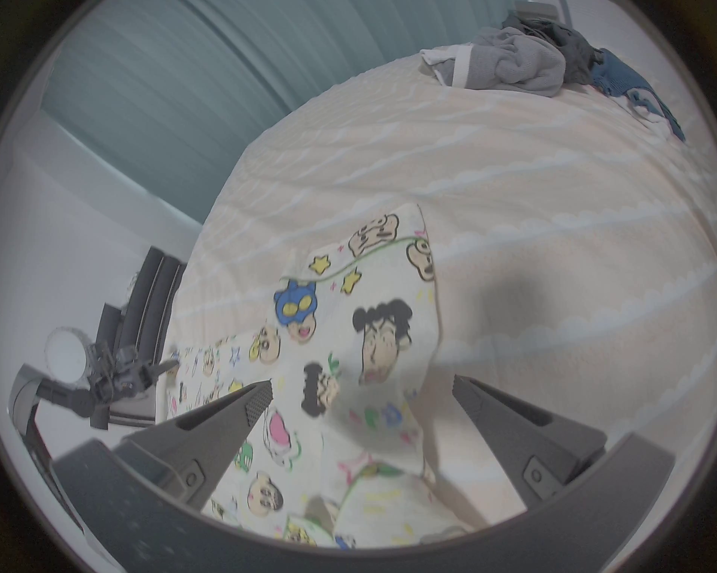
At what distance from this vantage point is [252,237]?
0.302 metres

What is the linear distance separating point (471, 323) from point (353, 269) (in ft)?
0.347

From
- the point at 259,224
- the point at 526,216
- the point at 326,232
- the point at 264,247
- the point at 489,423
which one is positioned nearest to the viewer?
the point at 489,423

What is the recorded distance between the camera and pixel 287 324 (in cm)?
17.0

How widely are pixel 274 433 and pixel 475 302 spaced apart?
0.203m

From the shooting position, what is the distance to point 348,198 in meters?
0.218

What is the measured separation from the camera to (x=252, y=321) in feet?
0.716

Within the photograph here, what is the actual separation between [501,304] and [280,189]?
37.1 cm

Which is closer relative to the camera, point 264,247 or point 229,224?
point 264,247

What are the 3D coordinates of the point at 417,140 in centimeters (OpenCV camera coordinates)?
(7.6, -18.6, 20.5)

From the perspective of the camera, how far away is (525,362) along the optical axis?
9.1 centimetres

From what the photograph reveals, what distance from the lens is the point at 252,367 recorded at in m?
0.184

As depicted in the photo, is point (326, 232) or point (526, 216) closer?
point (526, 216)

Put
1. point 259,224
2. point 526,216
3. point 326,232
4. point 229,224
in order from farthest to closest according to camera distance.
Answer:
point 229,224, point 259,224, point 326,232, point 526,216

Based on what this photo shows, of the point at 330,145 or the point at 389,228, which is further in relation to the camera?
the point at 330,145

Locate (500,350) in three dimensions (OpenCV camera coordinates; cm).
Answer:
(8.9, 4.0, 10.1)

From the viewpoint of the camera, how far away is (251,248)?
0.943 ft

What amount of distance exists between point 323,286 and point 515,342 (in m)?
0.161

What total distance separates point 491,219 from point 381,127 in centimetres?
24.5

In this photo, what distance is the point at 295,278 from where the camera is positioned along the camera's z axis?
18.5cm

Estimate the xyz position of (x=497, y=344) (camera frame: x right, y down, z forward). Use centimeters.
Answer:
(8.8, 3.6, 10.4)

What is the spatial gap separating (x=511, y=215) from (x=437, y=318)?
0.104 m

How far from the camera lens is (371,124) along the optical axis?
27.3 cm
